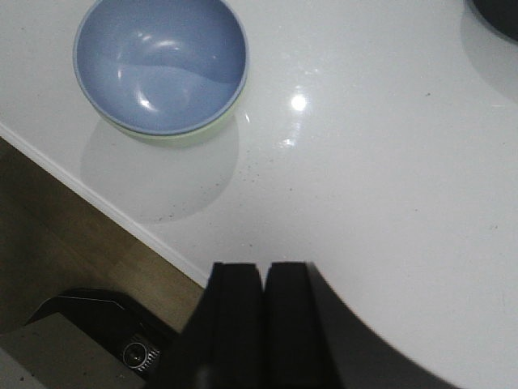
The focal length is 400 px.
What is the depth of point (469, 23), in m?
0.40
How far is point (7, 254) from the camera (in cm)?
104.6
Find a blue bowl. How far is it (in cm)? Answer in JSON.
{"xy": [160, 65], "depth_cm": 35.8}
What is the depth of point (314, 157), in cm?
35.0
